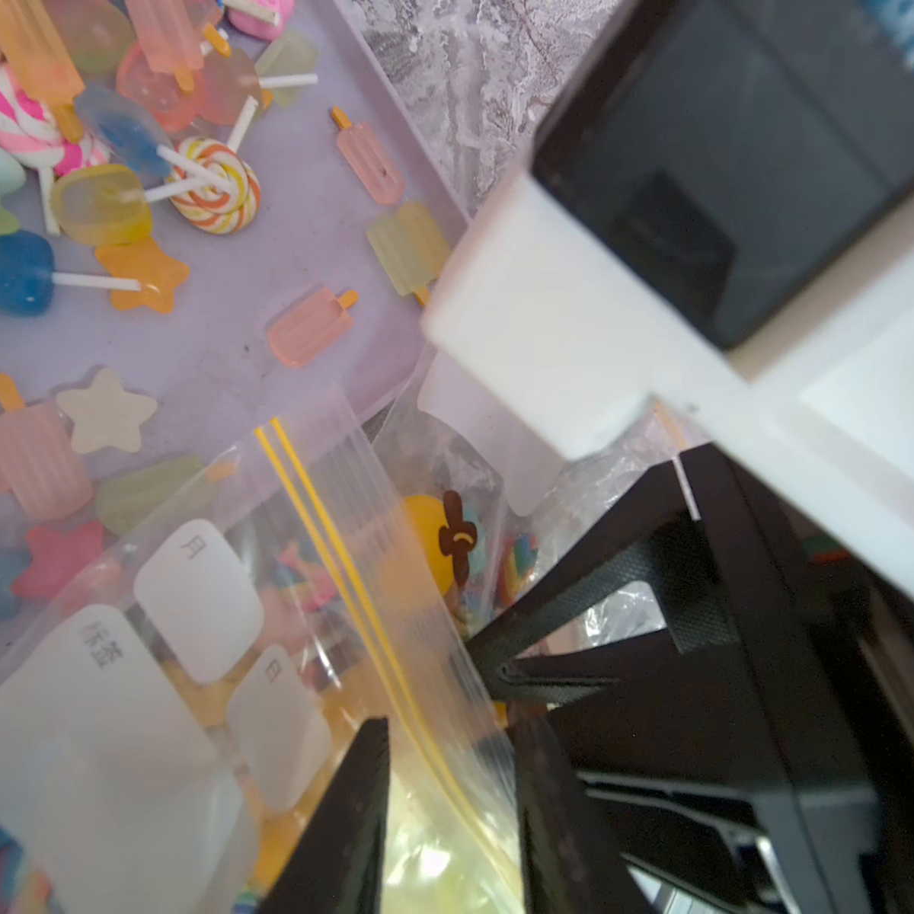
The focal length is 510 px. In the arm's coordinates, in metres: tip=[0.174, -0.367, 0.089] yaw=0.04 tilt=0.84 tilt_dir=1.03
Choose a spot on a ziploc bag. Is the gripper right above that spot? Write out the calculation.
Ziploc bag: pixel (255, 626)
Where the gripper would land: (418, 719)
Gap right in the picture ≈ -0.031 m
Gap up in the picture ≈ 0.018 m
Picture right, in the arm's axes = (cos(yaw), sin(yaw)) = (cos(0.04), sin(0.04)) = (0.999, 0.040)
Picture up, in the arm's axes = (-sin(yaw), cos(yaw)) = (-0.040, 0.999)
Move = gap right × picture right + gap up × picture up = -0.031 × (0.999, 0.040) + 0.018 × (-0.040, 0.999) = (-0.032, 0.017) m
Target = tip + move = (0.174, -0.367) + (-0.032, 0.017) = (0.142, -0.350) m
Distance to move = √((-0.032)² + 0.017²) = 0.036 m
Lined up (within 0.02 m)? 0.036 ≥ 0.02, so no
